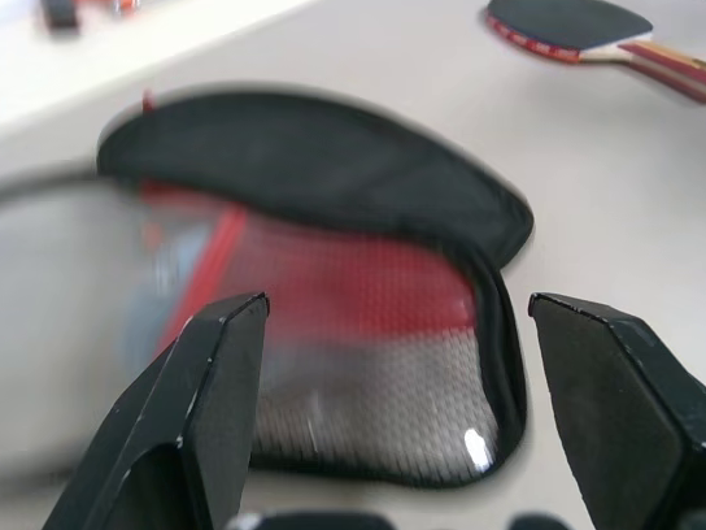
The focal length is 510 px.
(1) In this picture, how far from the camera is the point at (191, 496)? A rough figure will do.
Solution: 6 centimetres
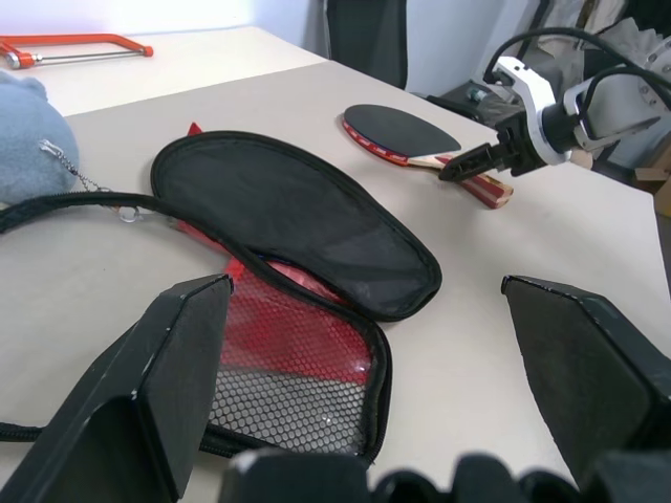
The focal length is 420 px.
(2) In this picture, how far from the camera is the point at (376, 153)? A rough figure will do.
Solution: 49 centimetres
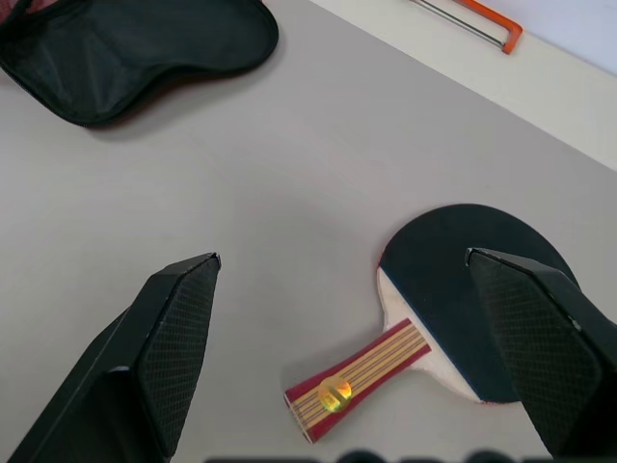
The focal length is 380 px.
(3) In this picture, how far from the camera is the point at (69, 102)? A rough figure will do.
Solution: 32 centimetres
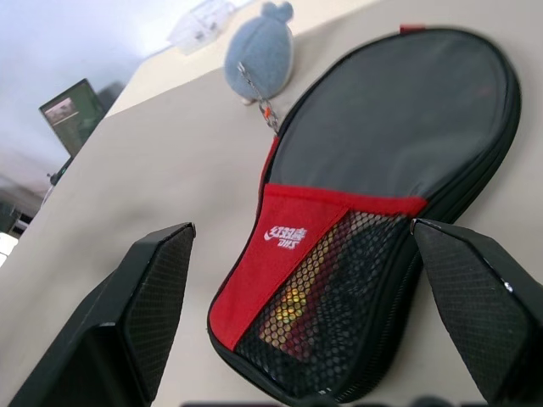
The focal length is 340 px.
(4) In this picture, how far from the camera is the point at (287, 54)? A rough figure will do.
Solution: 36 centimetres
